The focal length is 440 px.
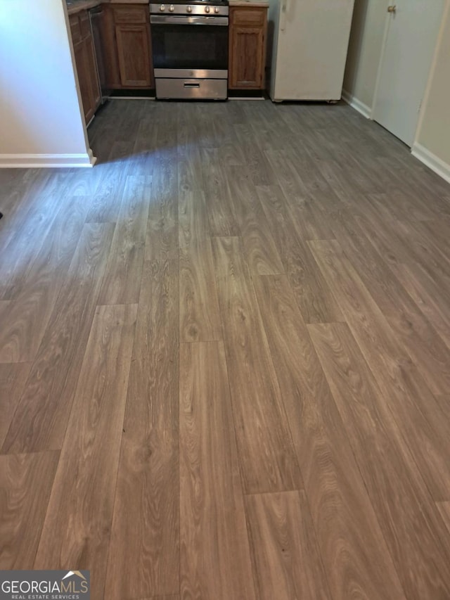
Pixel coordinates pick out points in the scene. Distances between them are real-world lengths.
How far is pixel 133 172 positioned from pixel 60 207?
0.66 meters

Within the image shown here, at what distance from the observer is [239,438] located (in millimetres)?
1299

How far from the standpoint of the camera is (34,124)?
293cm

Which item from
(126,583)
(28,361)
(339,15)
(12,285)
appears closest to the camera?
(126,583)

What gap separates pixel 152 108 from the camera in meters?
4.45

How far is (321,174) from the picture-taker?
3.04m

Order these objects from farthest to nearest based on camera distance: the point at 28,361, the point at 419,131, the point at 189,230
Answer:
1. the point at 419,131
2. the point at 189,230
3. the point at 28,361

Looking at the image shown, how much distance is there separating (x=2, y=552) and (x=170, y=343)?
2.62ft

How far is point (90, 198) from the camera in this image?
2.68m

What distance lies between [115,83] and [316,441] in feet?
15.0

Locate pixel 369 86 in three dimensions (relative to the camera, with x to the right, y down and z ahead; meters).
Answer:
(1.39, -2.05, 4.25)

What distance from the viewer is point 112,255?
214cm

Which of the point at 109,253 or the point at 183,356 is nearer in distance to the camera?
the point at 183,356

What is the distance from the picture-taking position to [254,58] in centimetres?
461

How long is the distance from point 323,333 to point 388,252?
0.76 meters

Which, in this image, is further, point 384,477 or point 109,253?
point 109,253

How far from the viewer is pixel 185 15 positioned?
427cm

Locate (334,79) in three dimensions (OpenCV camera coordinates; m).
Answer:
(1.12, -2.26, 4.54)

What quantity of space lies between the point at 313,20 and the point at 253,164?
2.11 metres

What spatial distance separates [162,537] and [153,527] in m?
0.03

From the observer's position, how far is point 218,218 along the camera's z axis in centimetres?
247

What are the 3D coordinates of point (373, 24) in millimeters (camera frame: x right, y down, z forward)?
(1389, -2575, 4129)

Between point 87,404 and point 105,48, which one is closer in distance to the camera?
point 87,404
